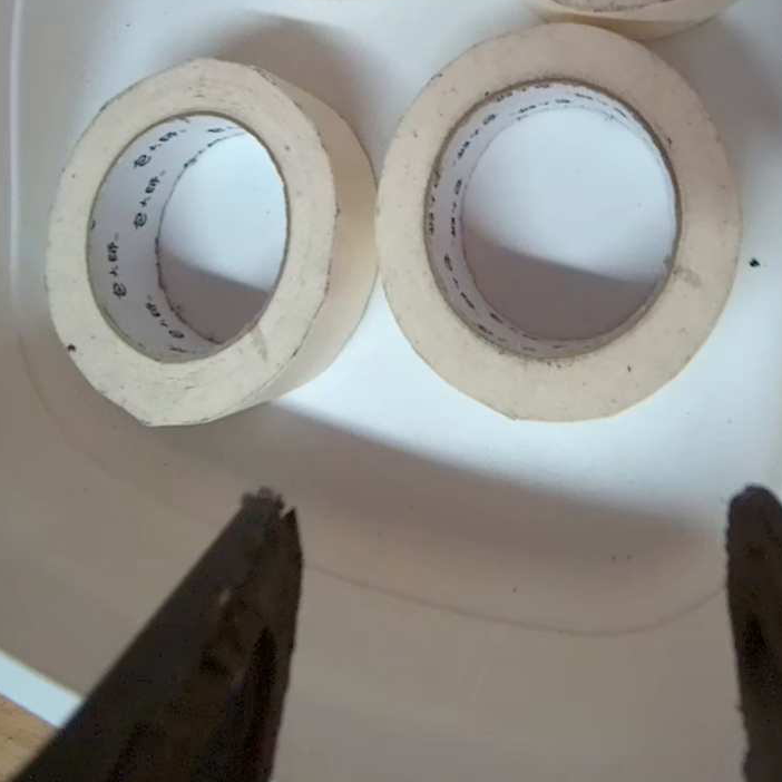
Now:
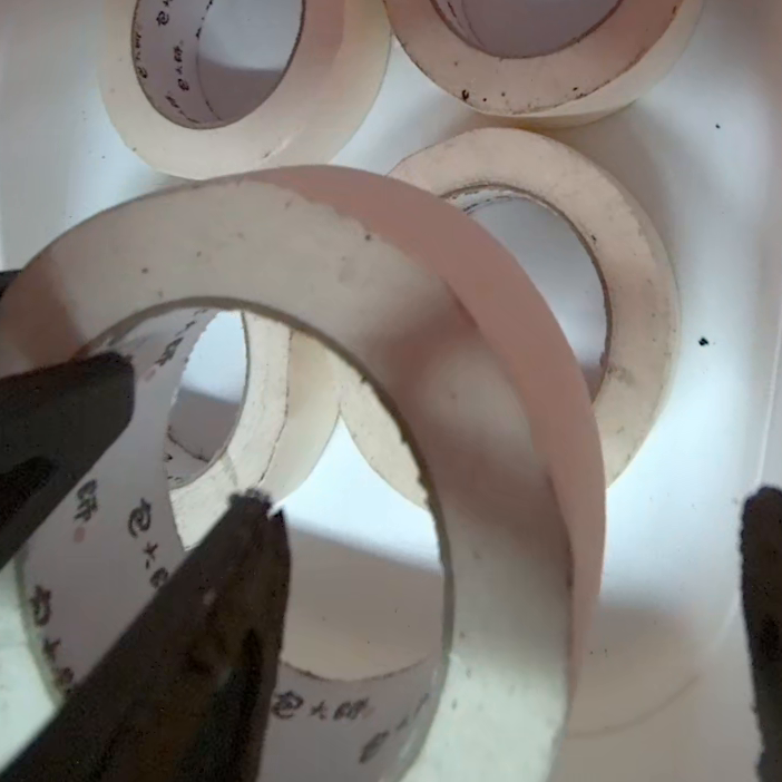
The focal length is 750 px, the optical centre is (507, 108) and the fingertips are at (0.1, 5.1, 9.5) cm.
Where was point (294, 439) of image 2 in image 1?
[332, 316]
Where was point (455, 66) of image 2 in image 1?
out of view
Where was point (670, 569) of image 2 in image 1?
[698, 482]
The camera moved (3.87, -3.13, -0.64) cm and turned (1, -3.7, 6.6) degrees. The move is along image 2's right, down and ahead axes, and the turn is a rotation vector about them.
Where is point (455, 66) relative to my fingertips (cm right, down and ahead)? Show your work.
Match in image 1: out of view, so can't triangulate
Depth ≈ 26.0 cm
Right of the camera = (x − centre x) × depth ÷ focal length = (455 − 507) × 26.0 ÷ 750 = -1.8 cm
Down from the camera = (y − centre y) × depth ÷ focal length = (66 − 108) × 26.0 ÷ 750 = -1.5 cm
Offset = (right, down, depth) − fingertips = (-1.8, -1.5, 26.0) − (0.1, 5.1, 9.5) = (-1.9, -6.6, 16.5) cm
Would closing now pinch that exact spot? no
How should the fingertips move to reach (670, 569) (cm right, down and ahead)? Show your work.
Match in image 1: (698, 482)
Lens distortion: small
With the camera's turn undone = (698, 482) rotated by (-1, 3.7, -6.6) degrees = (796, 478)
Disparity in x = 796 − 670 = 126 px
Pixels from centre = 796 − 507 = 289 px
Depth = (focal length × move right − pixels from centre × move ahead) ÷ disparity = (750 × 3.87 − 289 × (-0.64)) ÷ 126 = (2902.5 − (-184.96)) ÷ 126 = 3087.46 ÷ 126 = 24.5 cm
Right of the camera ≈ 5.3 cm
Down from the camera ≈ 14.1 cm
Offset = (right, down, depth) − fingertips = (5.3, 14.1, 24.5) − (0.1, 5.1, 9.5) = (5.2, 9.0, 15.0) cm
Would closing now pinch that exact spot? no
